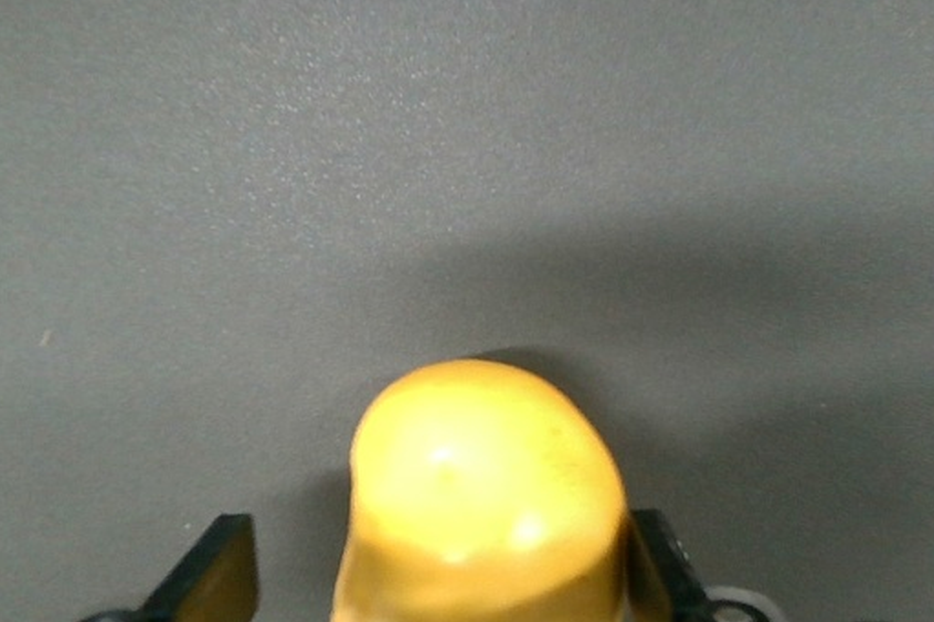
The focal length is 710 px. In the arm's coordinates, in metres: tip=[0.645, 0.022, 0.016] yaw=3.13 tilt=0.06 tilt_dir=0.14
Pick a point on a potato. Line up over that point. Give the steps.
Potato: pixel (474, 525)
Where the gripper would land: (443, 564)
Error right in the picture ≈ 0.011 m
Error up in the picture ≈ 0.024 m
Picture right, in the arm's axes = (cos(yaw), sin(yaw)) = (cos(3.13), sin(3.13)) = (-1.000, 0.012)
Picture up, in the arm's axes = (-sin(yaw), cos(yaw)) = (-0.012, -1.000)
Move = error right × picture right + error up × picture up = 0.011 × (-1.000, 0.012) + 0.024 × (-0.012, -1.000) = (-0.011, -0.024) m
New position = tip + move = (0.645, 0.022) + (-0.011, -0.024) = (0.634, -0.002) m
Distance to move = √((-0.011)² + (-0.024)²) = 0.026 m
Already lined up (within 0.02 m)? 0.026 ≥ 0.02, so no
